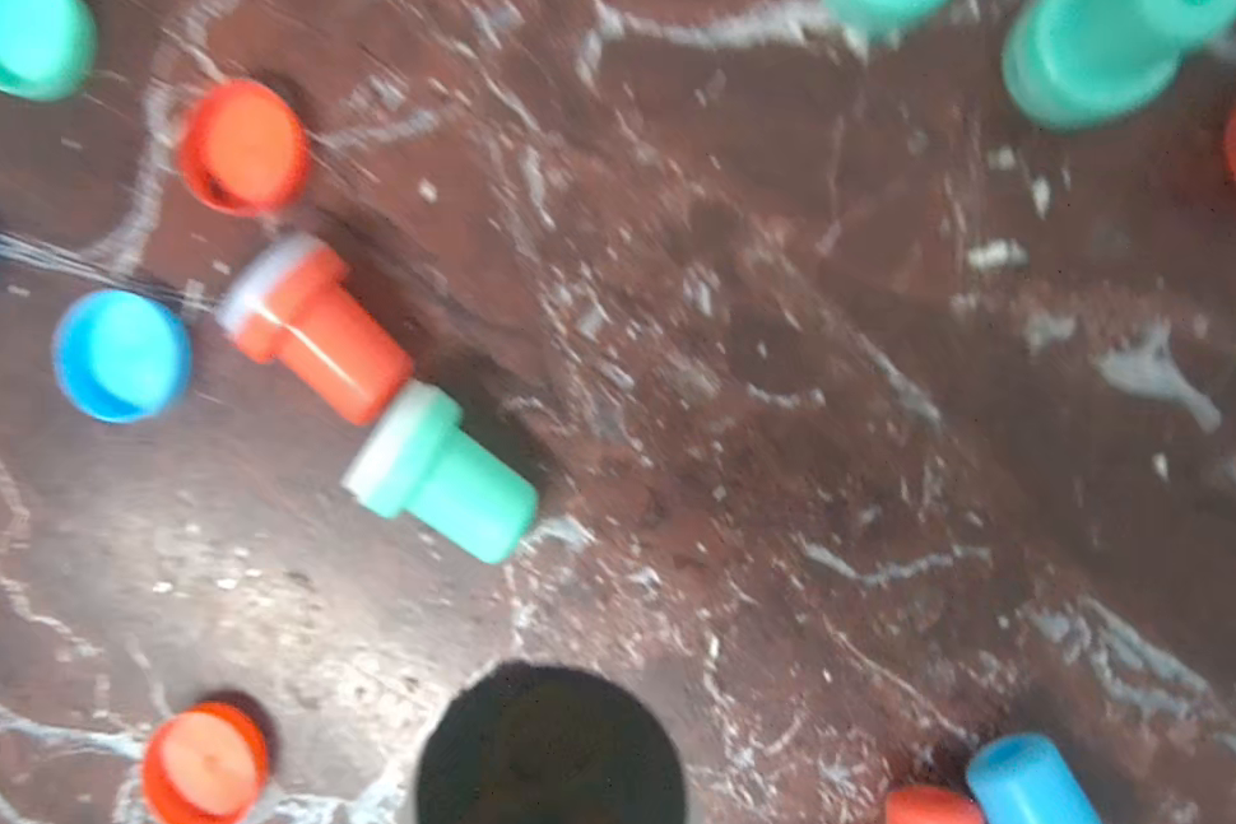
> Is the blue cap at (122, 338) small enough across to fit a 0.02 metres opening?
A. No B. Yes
A. No
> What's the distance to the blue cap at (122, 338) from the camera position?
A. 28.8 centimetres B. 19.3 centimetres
B. 19.3 centimetres
